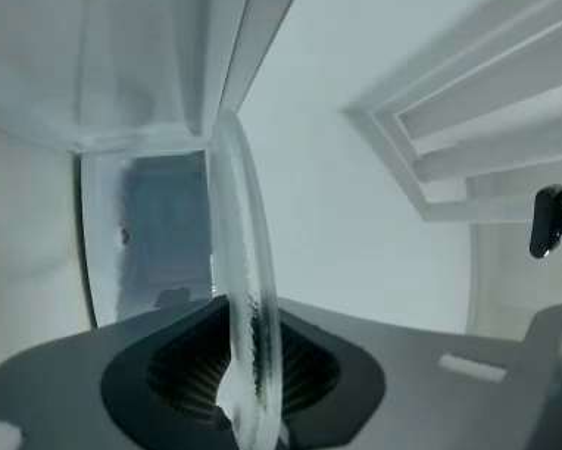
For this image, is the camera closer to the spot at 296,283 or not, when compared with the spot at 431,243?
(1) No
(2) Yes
(2) Yes

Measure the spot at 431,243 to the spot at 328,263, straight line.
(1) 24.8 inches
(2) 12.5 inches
(1) 24.8 inches

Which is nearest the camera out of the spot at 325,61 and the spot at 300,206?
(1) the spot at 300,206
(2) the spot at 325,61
(2) the spot at 325,61

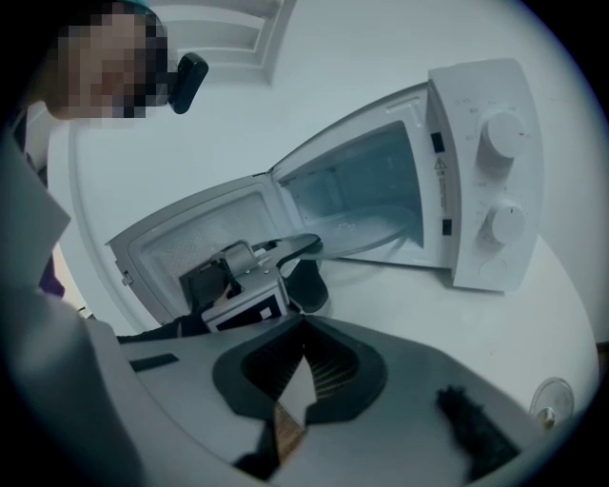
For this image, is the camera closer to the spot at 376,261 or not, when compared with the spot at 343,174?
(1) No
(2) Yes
(2) Yes

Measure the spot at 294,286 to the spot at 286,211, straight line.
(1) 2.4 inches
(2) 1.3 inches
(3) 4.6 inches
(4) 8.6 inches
(4) 8.6 inches

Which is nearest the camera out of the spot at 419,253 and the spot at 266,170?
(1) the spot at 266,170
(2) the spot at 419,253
(2) the spot at 419,253

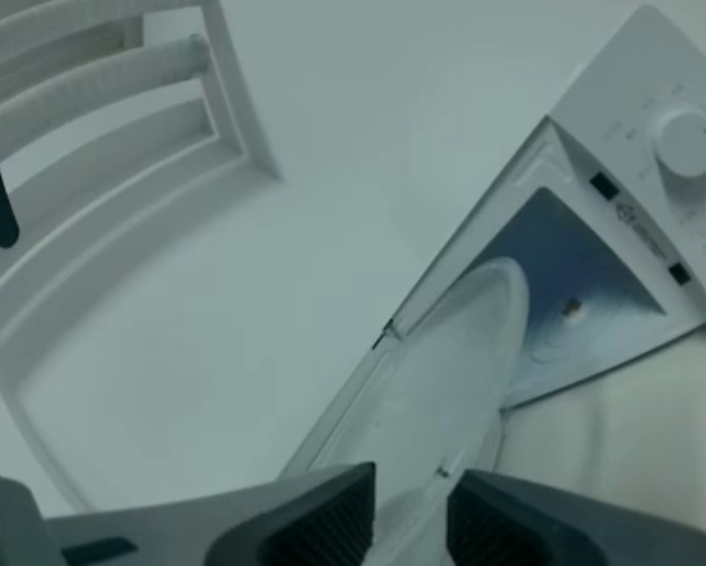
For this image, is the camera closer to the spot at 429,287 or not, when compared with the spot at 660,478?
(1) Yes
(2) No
(2) No

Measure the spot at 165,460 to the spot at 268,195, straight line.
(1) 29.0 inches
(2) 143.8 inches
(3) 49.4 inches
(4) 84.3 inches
(1) 29.0 inches

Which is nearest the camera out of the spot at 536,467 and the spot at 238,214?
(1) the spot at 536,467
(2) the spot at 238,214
(1) the spot at 536,467

